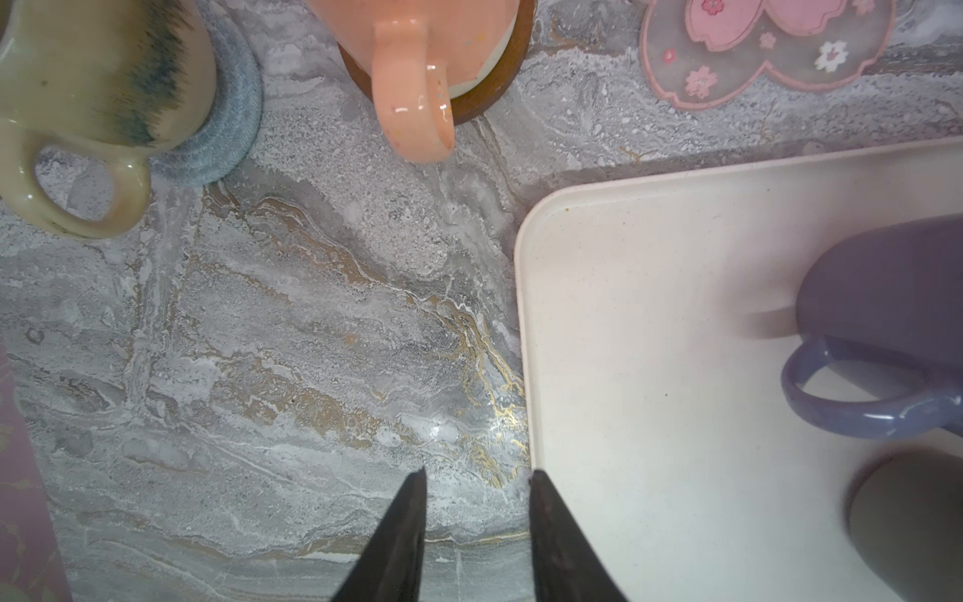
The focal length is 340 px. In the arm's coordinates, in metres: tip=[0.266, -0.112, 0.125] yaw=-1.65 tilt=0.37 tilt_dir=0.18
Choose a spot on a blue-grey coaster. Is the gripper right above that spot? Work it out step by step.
Blue-grey coaster: pixel (229, 119)
Going straight down, the gripper lands at: (492, 361)
Offset right in the picture ≈ -0.157 m
Offset up in the picture ≈ 0.138 m
Picture right, in the arm's axes = (cos(yaw), sin(yaw)) = (cos(-1.65), sin(-1.65)) = (-0.079, -0.997)
Picture up, in the arm's axes = (-sin(yaw), cos(yaw)) = (0.997, -0.079)
Move = offset right * picture right + offset up * picture up = -0.157 * (-0.079, -0.997) + 0.138 * (0.997, -0.079) = (0.150, 0.146) m
New position = tip + move = (0.266, -0.112) + (0.150, 0.146) = (0.416, 0.034) m
Length of the move = sqrt(0.150^2 + 0.146^2) = 0.209 m
Lined up (within 0.02 m)? 0.209 >= 0.02, so no
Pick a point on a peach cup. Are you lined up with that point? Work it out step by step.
Peach cup: pixel (417, 94)
Going straight down, the gripper lands at: (492, 361)
Offset right in the picture ≈ -0.020 m
Offset up in the picture ≈ 0.109 m
Picture right, in the arm's axes = (cos(yaw), sin(yaw)) = (cos(-1.65), sin(-1.65)) = (-0.079, -0.997)
Picture up, in the arm's axes = (-sin(yaw), cos(yaw)) = (0.997, -0.079)
Move = offset right * picture right + offset up * picture up = -0.020 * (-0.079, -0.997) + 0.109 * (0.997, -0.079) = (0.110, 0.011) m
New position = tip + move = (0.266, -0.112) + (0.110, 0.011) = (0.376, -0.101) m
Length of the move = sqrt(0.110^2 + 0.011^2) = 0.111 m
Lined up (within 0.02 m)? 0.111 >= 0.02, so no
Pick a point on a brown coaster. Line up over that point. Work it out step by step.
Brown coaster: pixel (500, 79)
Going straight down, the gripper lands at: (492, 361)
Offset right in the picture ≈ 0.004 m
Offset up in the picture ≈ 0.149 m
Picture right, in the arm's axes = (cos(yaw), sin(yaw)) = (cos(-1.65), sin(-1.65)) = (-0.079, -0.997)
Picture up, in the arm's axes = (-sin(yaw), cos(yaw)) = (0.997, -0.079)
Move = offset right * picture right + offset up * picture up = 0.004 * (-0.079, -0.997) + 0.149 * (0.997, -0.079) = (0.148, -0.016) m
New position = tip + move = (0.266, -0.112) + (0.148, -0.016) = (0.414, -0.128) m
Length of the move = sqrt(0.148^2 + (-0.016)^2) = 0.149 m
Lined up to begin with (within 0.02 m)? 0.149 >= 0.02, so no
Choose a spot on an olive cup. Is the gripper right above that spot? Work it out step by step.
Olive cup: pixel (99, 68)
Going straight down, the gripper lands at: (492, 361)
Offset right in the picture ≈ -0.154 m
Offset up in the picture ≈ 0.130 m
Picture right, in the arm's axes = (cos(yaw), sin(yaw)) = (cos(-1.65), sin(-1.65)) = (-0.079, -0.997)
Picture up, in the arm's axes = (-sin(yaw), cos(yaw)) = (0.997, -0.079)
Move = offset right * picture right + offset up * picture up = -0.154 * (-0.079, -0.997) + 0.130 * (0.997, -0.079) = (0.142, 0.143) m
New position = tip + move = (0.266, -0.112) + (0.142, 0.143) = (0.408, 0.031) m
Length of the move = sqrt(0.142^2 + 0.143^2) = 0.202 m
Lined up (within 0.02 m)? 0.202 >= 0.02, so no
